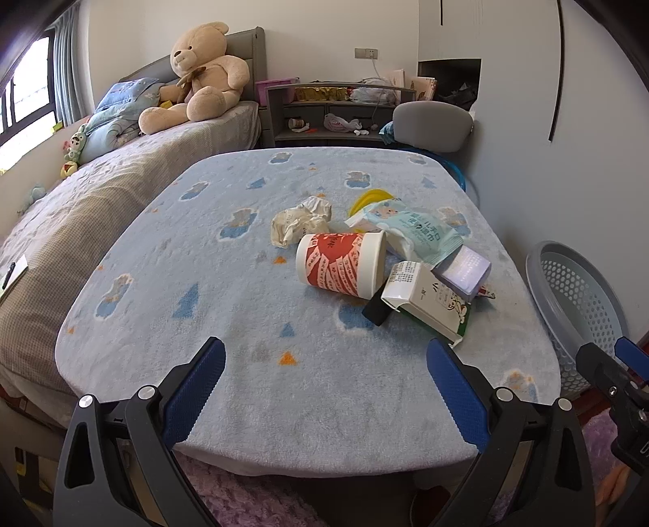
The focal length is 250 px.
The estimated width of the red paper cup is 2.2 inches.
The camera sees the large teddy bear at a depth of 41.8 inches.
From the lens, the teal wipes pack is about 8.6 inches away.
